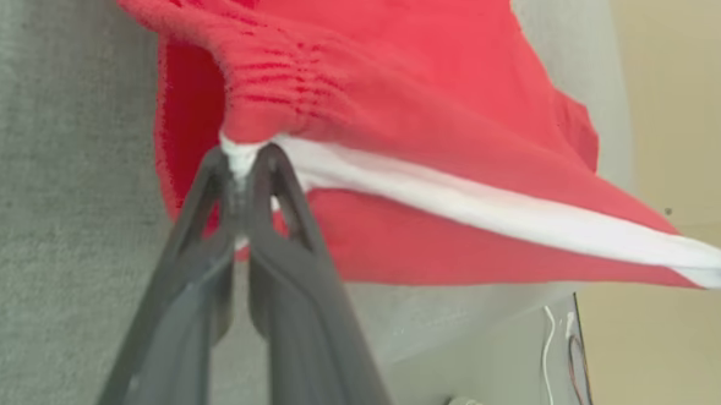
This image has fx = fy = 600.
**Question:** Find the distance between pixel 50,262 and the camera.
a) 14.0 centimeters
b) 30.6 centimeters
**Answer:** a) 14.0 centimeters

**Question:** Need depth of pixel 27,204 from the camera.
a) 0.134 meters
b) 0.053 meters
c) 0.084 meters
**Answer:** a) 0.134 meters

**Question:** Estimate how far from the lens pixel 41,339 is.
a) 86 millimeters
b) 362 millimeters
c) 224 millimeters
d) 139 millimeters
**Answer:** d) 139 millimeters

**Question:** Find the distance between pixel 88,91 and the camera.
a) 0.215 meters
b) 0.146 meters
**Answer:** b) 0.146 meters

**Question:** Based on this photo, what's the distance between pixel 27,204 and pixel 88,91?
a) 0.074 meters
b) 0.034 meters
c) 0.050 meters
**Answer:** b) 0.034 meters

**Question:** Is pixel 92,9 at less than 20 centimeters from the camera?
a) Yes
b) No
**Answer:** a) Yes

